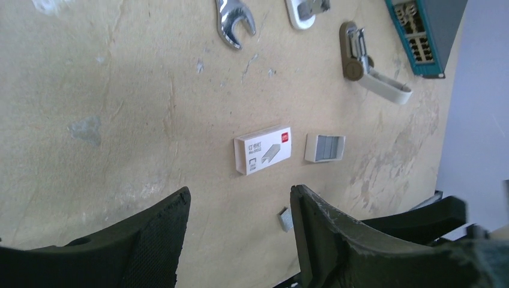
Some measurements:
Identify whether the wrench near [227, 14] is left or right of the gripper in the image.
It's left for the wrench near [227, 14].
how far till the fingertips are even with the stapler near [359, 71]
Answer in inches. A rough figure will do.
7 inches or so.
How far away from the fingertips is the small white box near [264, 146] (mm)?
About 78 millimetres from the small white box near [264, 146].
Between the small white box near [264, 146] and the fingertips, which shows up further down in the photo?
In the photo, the fingertips appear further down.
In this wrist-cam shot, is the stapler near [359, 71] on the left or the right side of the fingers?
It's right for the stapler near [359, 71].
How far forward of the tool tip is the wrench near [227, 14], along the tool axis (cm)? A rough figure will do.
Estimated 12 centimetres.
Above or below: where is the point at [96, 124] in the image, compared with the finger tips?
In the image, the point at [96, 124] is above the finger tips.
